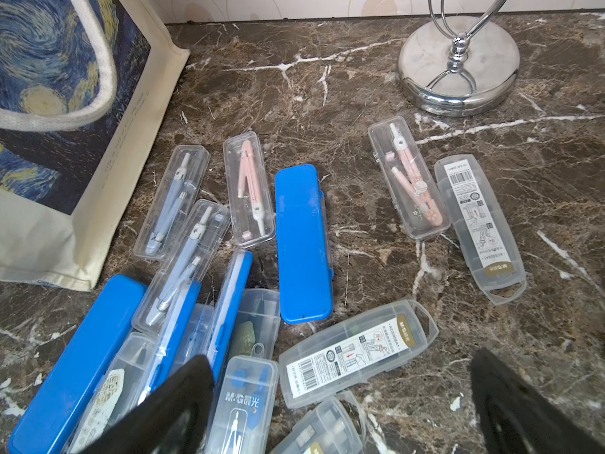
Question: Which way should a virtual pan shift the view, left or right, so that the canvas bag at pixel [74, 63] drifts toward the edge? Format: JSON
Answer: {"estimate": "right"}

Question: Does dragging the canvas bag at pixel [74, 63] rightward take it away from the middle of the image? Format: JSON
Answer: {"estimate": "no"}

